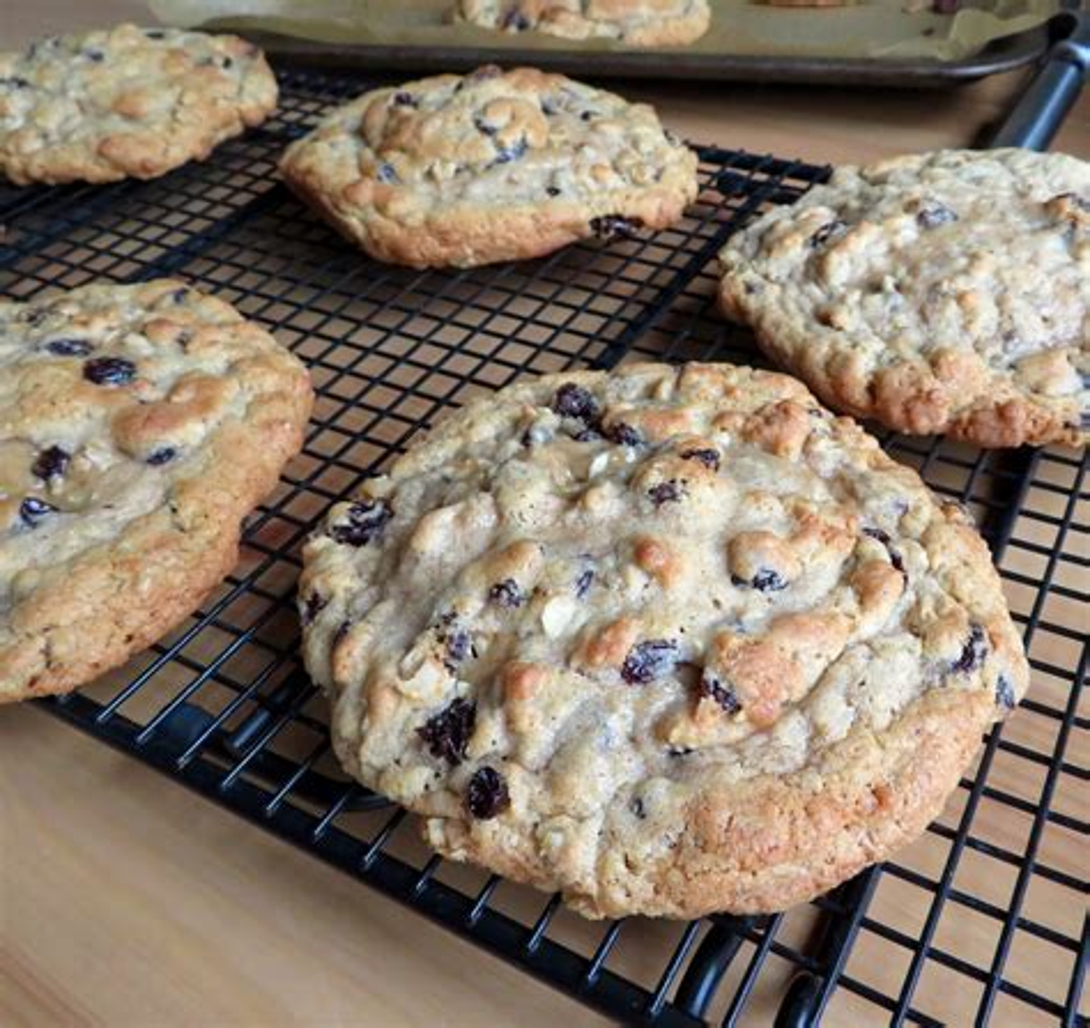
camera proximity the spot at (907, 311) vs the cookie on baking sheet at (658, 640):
the cookie on baking sheet at (658, 640)
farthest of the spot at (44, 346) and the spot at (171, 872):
the spot at (44, 346)
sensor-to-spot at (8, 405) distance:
32.0 cm
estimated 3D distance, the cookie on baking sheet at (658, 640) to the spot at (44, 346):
15.2 cm
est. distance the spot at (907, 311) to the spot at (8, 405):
17.2 cm
